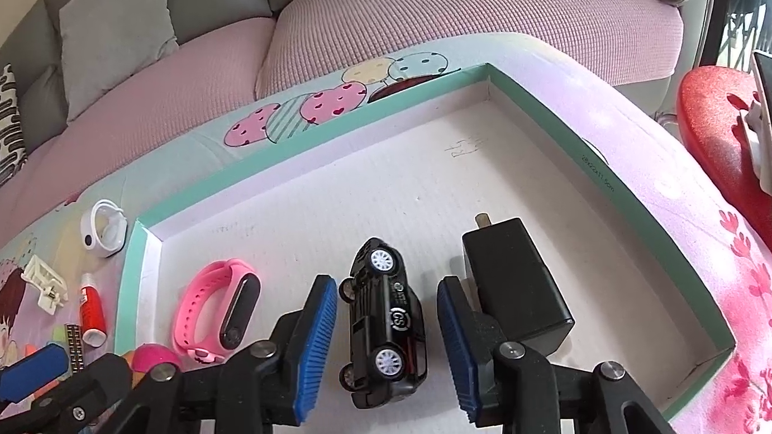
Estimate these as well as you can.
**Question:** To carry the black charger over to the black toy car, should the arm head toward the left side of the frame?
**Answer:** yes

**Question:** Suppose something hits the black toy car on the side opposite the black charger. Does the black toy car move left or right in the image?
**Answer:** right

